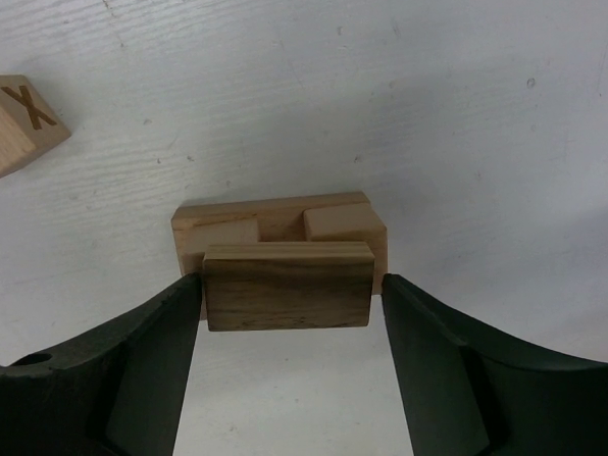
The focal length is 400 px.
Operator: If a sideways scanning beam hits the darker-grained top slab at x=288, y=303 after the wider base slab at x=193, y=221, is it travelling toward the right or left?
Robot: Right.
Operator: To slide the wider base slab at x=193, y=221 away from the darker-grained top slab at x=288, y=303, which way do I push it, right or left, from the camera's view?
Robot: Left.
